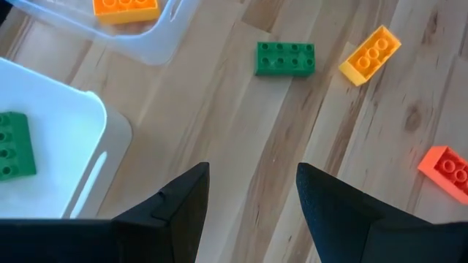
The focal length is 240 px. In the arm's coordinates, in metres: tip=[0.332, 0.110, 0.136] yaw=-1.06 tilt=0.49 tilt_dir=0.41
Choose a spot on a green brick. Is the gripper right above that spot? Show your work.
Green brick: at (14, 145)
Where the gripper would land: (238, 170)
Error right in the image ≈ -0.217 m
Error up in the image ≈ 0.024 m
Image right, in the arm's axes = (cos(yaw), sin(yaw)) = (cos(-1.06), sin(-1.06)) = (0.489, -0.872)
Image up, in the arm's axes = (-sin(yaw), cos(yaw)) = (0.872, 0.489)
Move = error right * image right + error up * image up = -0.217 * (0.489, -0.872) + 0.024 * (0.872, 0.489) = (-0.085, 0.201) m
New position = tip + move = (0.332, 0.110) + (-0.085, 0.201) = (0.247, 0.311) m
Length of the move = sqrt((-0.085)^2 + 0.201^2) = 0.218 m
Lined up (within 0.02 m)? 0.218 >= 0.02, so no
